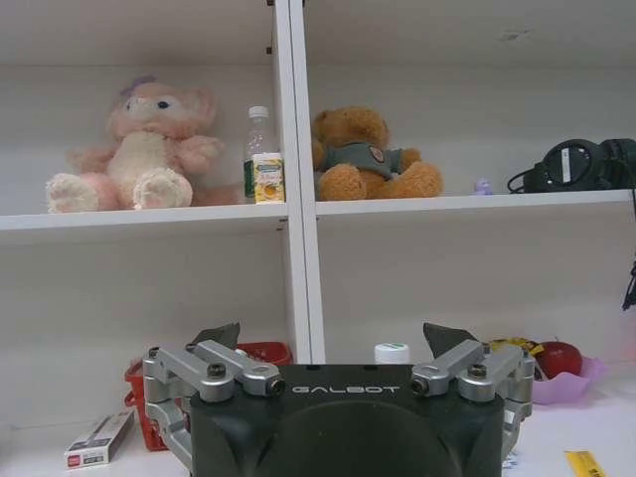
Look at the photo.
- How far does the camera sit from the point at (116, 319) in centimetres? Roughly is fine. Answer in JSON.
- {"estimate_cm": 72}
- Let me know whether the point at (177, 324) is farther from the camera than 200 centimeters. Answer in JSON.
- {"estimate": false}
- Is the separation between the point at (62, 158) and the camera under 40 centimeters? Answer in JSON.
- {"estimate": false}
